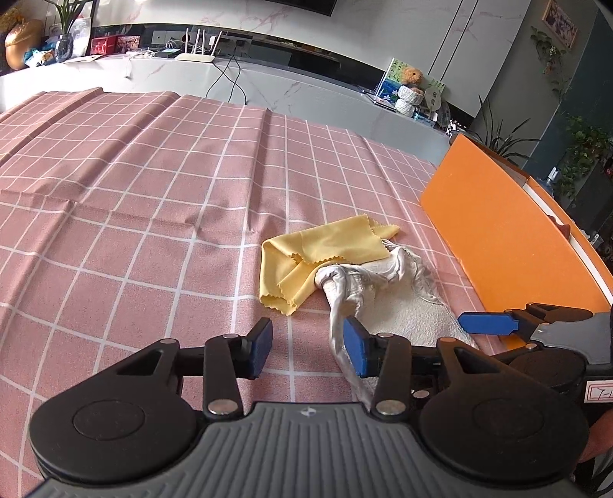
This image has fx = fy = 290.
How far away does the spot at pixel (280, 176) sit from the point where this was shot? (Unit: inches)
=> 11.9
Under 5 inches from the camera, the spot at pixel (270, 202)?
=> No
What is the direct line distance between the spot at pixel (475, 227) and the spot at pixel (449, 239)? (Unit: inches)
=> 1.6
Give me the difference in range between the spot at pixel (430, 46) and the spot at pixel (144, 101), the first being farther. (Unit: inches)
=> 34.5
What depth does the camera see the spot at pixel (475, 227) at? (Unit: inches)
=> 10.8
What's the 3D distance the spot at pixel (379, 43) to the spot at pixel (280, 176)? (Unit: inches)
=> 59.9
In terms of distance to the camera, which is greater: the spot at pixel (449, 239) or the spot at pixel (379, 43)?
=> spot at pixel (379, 43)
